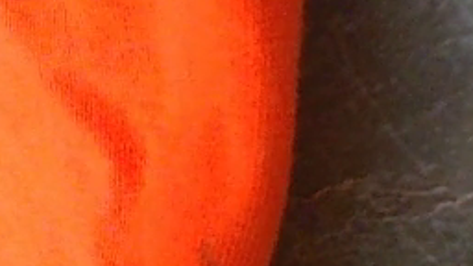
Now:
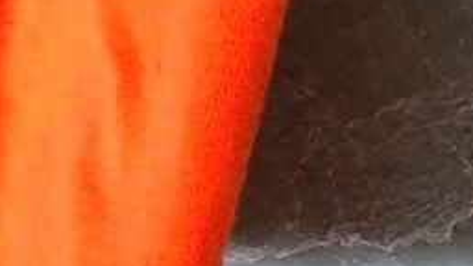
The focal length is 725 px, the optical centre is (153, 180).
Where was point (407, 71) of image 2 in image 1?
[357, 139]
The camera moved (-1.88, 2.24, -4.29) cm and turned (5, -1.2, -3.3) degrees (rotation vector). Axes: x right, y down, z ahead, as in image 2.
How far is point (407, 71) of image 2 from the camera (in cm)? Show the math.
Same point in image 1: (357, 139)
Lens distortion: small
With the camera's turn undone = (357, 139) rotated by (-5, 1.2, 3.3) degrees = (374, 215)
Disparity in y = 215 - 71 = 144 px
Pixels from centre = 215 - 180 = 35 px
Depth = (focal length × move down - pixels from centre × move ahead) / disparity = (725 × 2.24 - 35 × (-4.29)) / 144 = (1624 - (-150.15)) / 144 = 1774.15 / 144 = 12.3 cm
